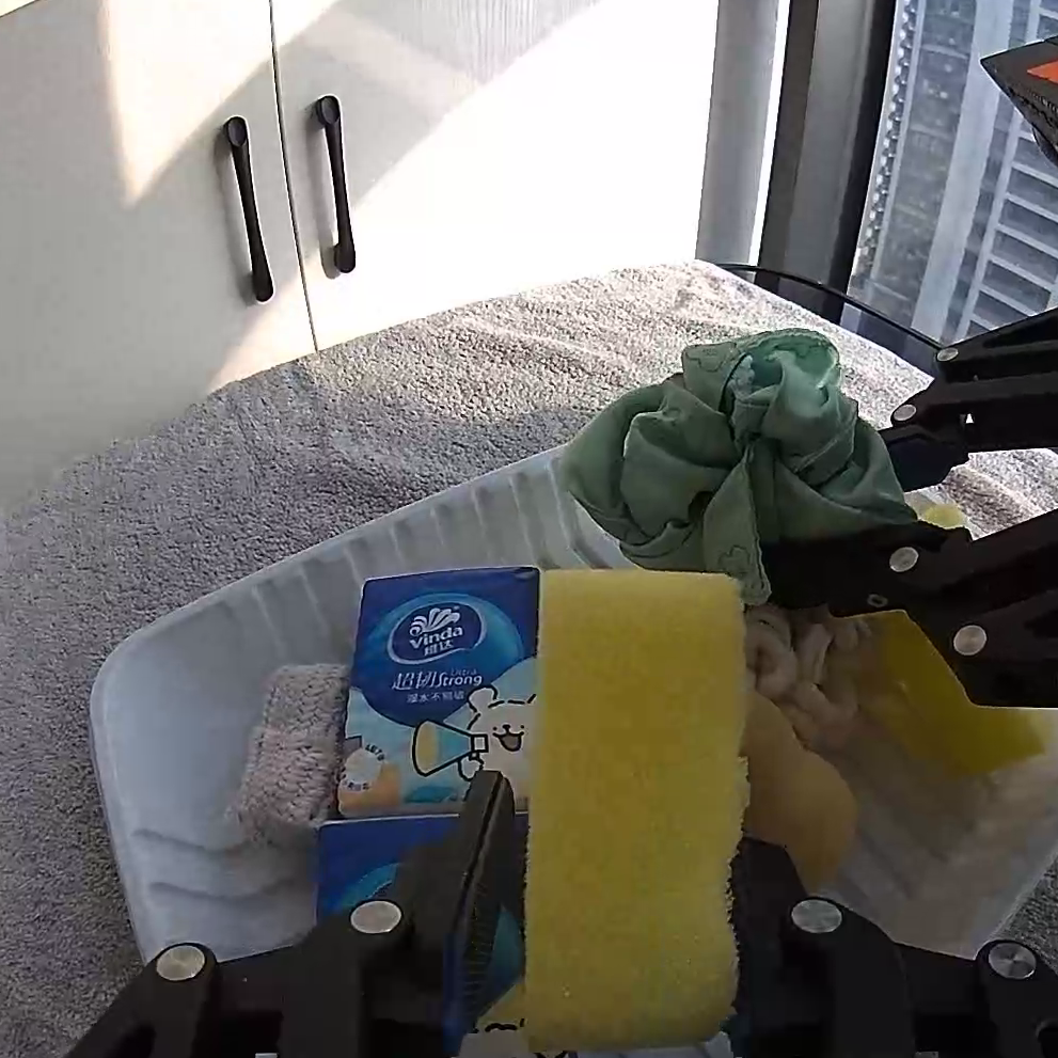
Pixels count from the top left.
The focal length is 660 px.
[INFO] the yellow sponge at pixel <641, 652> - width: 3.1 cm
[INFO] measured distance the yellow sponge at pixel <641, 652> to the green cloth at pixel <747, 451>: 6.9 cm
